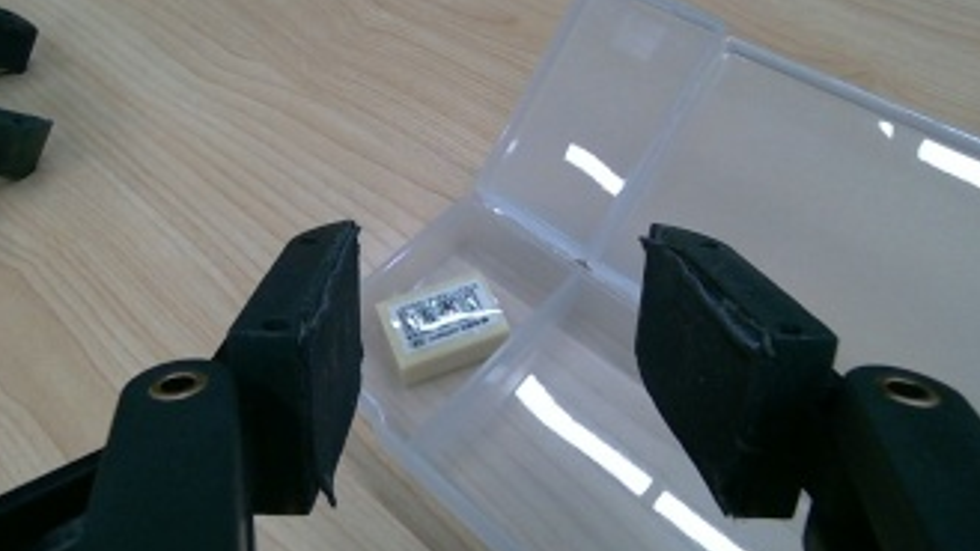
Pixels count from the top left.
the small cream eraser width (real) - 3.3 cm
